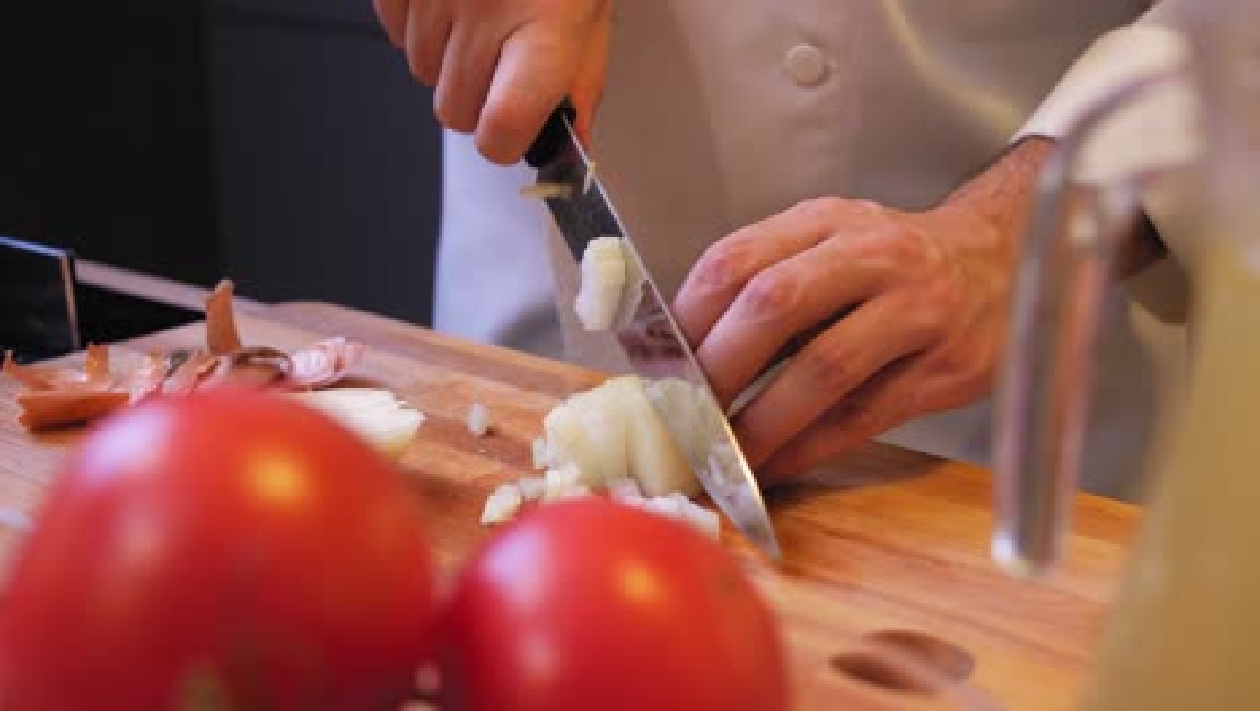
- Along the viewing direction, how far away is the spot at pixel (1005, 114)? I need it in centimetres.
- 105.3 centimetres.
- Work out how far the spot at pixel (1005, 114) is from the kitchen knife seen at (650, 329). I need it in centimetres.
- 26.8 centimetres.
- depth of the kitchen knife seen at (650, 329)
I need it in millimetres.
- 883 millimetres.
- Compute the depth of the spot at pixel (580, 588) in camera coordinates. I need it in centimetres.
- 58.2 centimetres.
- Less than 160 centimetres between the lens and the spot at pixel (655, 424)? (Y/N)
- Y.
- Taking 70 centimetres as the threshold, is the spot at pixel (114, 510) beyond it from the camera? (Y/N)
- N.
